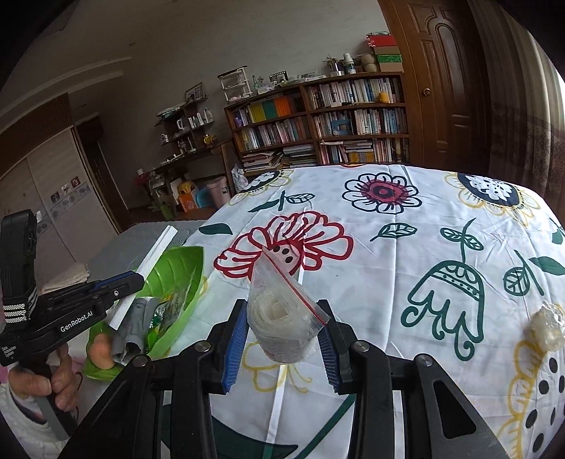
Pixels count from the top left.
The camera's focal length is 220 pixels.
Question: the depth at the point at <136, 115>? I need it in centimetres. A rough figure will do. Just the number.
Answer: 233

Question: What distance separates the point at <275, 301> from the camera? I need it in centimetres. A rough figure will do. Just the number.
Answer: 11

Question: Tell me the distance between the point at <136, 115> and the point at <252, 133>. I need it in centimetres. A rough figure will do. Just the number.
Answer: 227

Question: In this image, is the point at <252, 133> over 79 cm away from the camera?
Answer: yes

